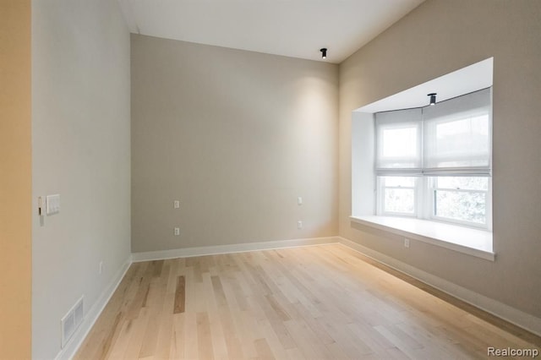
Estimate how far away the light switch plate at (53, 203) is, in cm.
155.9
